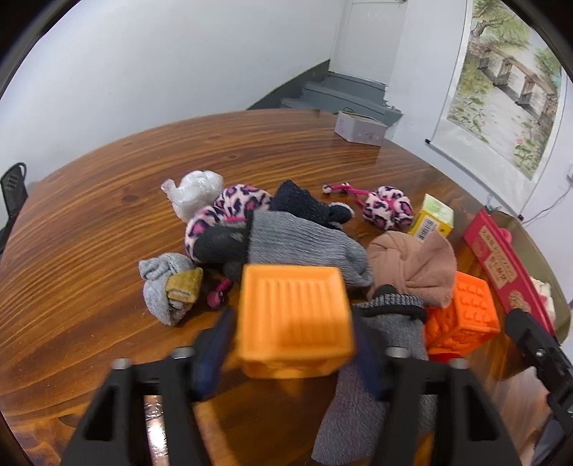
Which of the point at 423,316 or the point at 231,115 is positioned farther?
the point at 231,115

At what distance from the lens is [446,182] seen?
0.41 m

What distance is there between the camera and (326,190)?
27.1cm

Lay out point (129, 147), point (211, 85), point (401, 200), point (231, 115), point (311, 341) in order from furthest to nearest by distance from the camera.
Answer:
1. point (211, 85)
2. point (231, 115)
3. point (129, 147)
4. point (401, 200)
5. point (311, 341)

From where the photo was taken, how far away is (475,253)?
24.0 cm

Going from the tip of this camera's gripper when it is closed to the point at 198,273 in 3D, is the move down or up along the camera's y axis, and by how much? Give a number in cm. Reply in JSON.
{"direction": "up", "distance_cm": 2.1}

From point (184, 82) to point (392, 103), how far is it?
1.52 meters

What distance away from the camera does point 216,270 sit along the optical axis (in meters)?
0.18

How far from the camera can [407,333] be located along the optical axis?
0.339 feet

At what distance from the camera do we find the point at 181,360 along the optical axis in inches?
2.70

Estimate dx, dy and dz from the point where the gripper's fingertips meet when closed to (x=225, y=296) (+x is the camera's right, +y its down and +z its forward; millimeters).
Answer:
(-49, -1, 32)

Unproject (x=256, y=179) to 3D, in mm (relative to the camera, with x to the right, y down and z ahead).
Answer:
(-44, -98, 281)

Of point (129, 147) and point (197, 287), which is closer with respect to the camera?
point (197, 287)

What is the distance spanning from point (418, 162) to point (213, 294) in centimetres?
56.5

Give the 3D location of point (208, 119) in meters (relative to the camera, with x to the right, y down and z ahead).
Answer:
(-0.214, -0.346, 0.474)

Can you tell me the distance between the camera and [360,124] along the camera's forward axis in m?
0.42

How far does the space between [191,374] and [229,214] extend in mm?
134

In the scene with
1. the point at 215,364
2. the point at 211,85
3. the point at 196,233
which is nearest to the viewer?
the point at 215,364

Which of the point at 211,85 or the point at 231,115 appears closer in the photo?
the point at 231,115

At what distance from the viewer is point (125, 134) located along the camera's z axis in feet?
3.65

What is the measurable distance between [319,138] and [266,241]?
15.60 inches

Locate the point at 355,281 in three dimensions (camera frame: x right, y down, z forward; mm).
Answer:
(41, 19, 135)

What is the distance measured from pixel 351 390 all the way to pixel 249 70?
1.95 meters

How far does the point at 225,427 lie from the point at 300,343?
0.08m

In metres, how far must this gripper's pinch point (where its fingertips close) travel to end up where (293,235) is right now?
0.04

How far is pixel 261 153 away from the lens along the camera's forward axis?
341mm

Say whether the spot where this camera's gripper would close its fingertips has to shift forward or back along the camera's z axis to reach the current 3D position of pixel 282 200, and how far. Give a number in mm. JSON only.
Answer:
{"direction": "forward", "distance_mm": 46}
